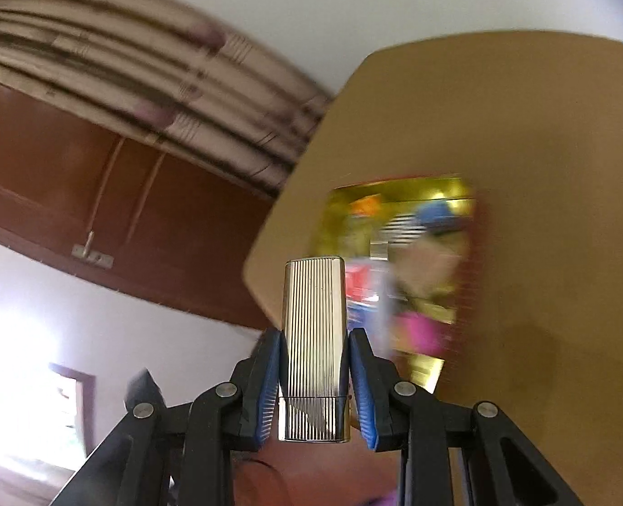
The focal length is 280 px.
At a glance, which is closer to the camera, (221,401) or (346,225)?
(221,401)

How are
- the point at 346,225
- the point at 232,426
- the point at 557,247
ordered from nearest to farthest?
the point at 232,426
the point at 557,247
the point at 346,225

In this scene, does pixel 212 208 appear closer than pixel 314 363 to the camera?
No

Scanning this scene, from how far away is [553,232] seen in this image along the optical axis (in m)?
0.184

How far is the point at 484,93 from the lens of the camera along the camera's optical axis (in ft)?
0.889

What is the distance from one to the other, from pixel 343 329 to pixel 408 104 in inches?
15.17

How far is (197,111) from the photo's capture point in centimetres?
71.4

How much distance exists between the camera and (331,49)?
585mm

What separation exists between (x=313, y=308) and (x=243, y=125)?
0.827 m

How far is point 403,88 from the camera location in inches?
15.14

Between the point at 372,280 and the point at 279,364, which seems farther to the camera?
the point at 372,280

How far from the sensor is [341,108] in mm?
493

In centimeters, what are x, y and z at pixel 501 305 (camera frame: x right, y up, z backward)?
(16.8, -4.5, -20.5)

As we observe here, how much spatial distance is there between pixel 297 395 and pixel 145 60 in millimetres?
916

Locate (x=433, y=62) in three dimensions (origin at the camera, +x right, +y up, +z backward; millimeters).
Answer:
(197, 315, -351)

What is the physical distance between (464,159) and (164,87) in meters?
0.794

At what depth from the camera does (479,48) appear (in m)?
0.286

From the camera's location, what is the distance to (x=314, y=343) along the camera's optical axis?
0.363ft

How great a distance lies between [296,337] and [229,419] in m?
0.049

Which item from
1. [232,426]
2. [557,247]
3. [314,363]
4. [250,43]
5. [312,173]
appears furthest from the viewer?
[250,43]

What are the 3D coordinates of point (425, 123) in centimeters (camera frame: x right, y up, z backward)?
(15.5, 17.8, -33.4)

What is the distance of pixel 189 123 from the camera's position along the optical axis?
71.7cm

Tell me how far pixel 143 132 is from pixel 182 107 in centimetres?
14.0
